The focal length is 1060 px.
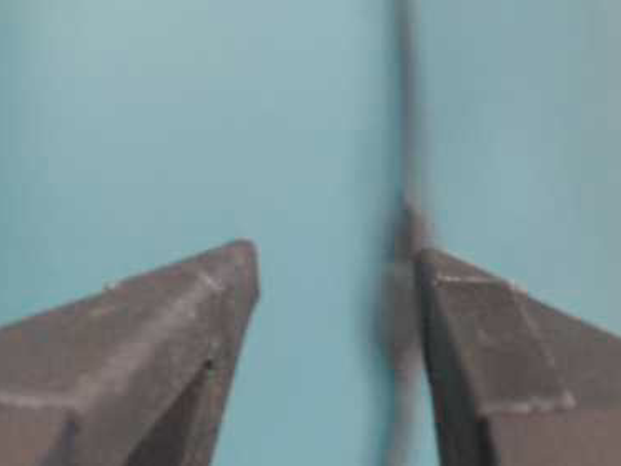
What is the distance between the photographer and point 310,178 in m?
0.345

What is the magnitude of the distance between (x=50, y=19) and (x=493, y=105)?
0.151 metres

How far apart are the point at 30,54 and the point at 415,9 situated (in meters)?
0.130

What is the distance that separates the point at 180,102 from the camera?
35.2 centimetres

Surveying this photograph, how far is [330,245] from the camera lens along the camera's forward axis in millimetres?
338

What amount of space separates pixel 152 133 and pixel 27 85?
44 mm

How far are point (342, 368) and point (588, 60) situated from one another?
0.135m

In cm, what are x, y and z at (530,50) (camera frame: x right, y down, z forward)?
(7.5, -6.2, 35.8)

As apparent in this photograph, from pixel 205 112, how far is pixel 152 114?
17 millimetres

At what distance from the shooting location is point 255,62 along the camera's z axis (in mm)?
356

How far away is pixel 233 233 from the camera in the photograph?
1.112ft

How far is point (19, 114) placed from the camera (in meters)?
0.350

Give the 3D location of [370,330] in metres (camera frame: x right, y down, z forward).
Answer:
(0.019, 0.030, 0.330)

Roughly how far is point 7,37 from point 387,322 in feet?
0.517

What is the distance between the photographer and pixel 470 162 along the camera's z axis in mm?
346

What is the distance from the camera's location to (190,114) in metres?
0.351

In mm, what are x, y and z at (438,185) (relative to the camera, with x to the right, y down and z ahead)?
(42, -15, 344)

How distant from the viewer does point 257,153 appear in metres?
0.347
